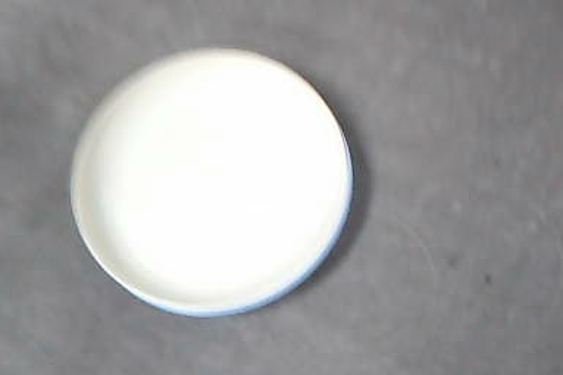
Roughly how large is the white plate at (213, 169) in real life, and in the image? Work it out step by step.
Physical span ≈ 20.3 cm
Opposite edges: (115, 278), (308, 84)
Span in pixels = √((308 − 115)² + (278 − 84)²) = 274 px
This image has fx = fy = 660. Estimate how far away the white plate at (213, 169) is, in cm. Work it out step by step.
Depth = focal length × physical span / span in pixels = 660 × 20.3 / 274 = 48.9 cm
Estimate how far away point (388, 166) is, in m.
0.483
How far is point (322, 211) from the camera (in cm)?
47.1
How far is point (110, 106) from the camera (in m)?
0.533
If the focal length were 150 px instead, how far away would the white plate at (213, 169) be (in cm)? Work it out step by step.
Depth = focal length × physical span / span in pixels = 150 × 20.3 / 274 = 11.1 cm
